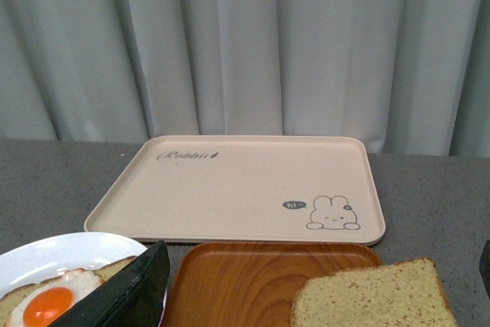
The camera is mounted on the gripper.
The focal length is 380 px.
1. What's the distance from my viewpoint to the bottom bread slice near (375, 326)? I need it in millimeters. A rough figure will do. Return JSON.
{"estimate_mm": 326}
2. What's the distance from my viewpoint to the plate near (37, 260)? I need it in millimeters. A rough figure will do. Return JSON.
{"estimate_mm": 409}
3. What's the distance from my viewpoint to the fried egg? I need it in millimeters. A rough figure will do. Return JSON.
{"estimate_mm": 322}
